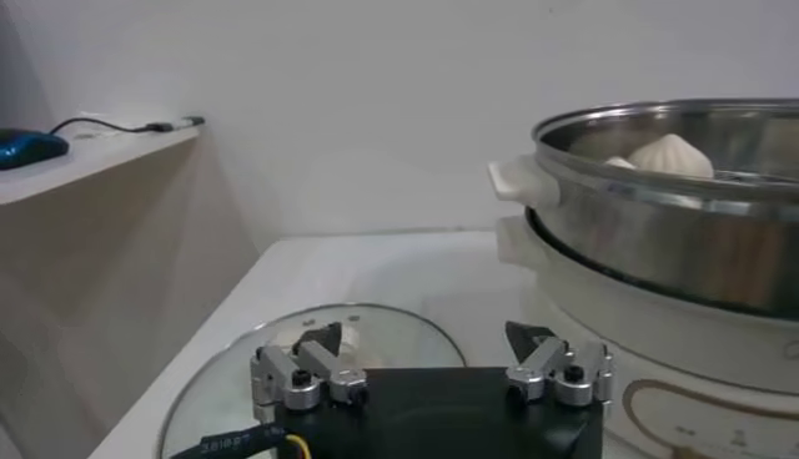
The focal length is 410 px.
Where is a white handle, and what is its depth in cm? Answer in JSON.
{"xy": [526, 185], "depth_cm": 30.4}
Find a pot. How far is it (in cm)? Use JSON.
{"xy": [692, 238], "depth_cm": 22.2}
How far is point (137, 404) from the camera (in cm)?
39.9
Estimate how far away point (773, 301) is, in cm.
21.3
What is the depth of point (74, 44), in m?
0.64
